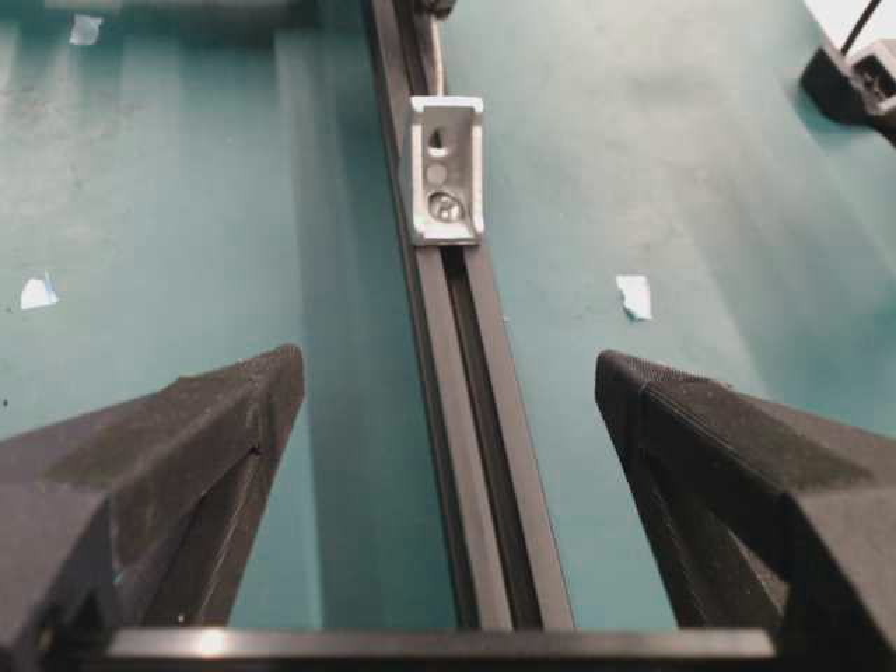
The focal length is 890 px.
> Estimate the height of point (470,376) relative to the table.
It's 0.033 m up.
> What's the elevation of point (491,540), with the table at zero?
Its height is 0.035 m.
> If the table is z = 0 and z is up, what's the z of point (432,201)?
Its height is 0.040 m.
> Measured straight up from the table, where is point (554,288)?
It's 0.000 m up.
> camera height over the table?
It's 0.204 m up.
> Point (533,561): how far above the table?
It's 0.037 m up.
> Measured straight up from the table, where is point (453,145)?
Its height is 0.050 m.
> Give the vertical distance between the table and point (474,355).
It's 0.033 m up.
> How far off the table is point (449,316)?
Its height is 0.036 m.
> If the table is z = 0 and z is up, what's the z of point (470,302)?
It's 0.033 m up.
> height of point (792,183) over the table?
Its height is 0.000 m.
